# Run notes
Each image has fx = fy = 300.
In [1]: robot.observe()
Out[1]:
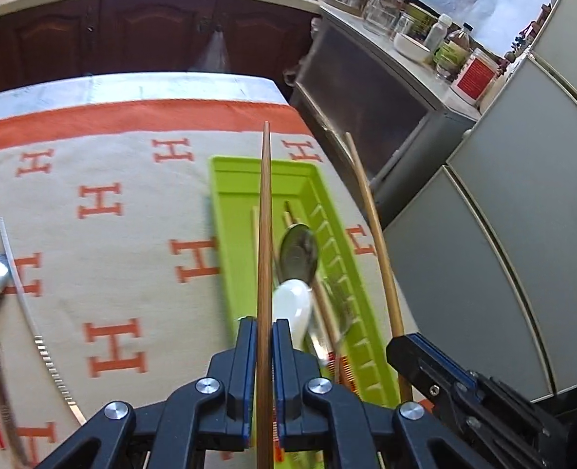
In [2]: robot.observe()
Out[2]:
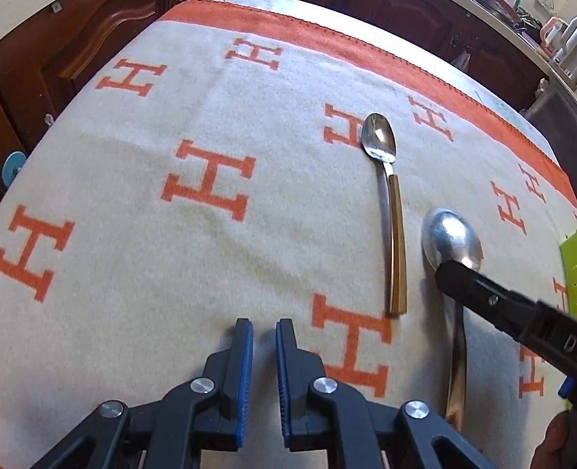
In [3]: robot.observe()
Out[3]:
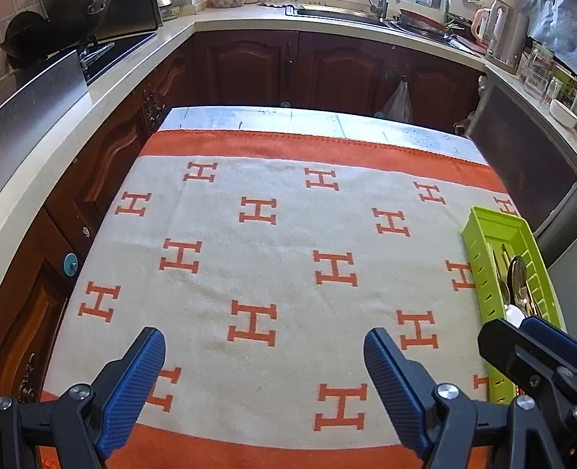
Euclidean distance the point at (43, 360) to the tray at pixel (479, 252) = 60.0 centimeters
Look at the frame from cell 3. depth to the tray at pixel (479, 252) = 32.2 centimeters
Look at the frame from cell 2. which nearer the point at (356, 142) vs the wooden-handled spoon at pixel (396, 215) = the wooden-handled spoon at pixel (396, 215)
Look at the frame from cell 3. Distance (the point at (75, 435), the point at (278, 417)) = 20.9 centimeters
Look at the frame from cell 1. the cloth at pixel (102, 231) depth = 23.7 centimeters
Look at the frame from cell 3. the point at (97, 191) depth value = 44.2 centimeters
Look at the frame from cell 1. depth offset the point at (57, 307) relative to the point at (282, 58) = -78.3 centimeters
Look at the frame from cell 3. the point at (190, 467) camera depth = 18.4 centimeters
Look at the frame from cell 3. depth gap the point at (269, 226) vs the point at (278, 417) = 13.4 centimeters
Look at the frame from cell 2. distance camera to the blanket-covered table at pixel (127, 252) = 12.6 centimeters
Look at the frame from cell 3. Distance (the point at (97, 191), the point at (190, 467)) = 45.4 centimeters
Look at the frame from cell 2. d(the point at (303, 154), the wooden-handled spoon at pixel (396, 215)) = 6.7 centimeters
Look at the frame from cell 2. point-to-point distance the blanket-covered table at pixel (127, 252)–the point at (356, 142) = 16.1 centimeters
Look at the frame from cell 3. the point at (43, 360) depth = 28.4 centimeters
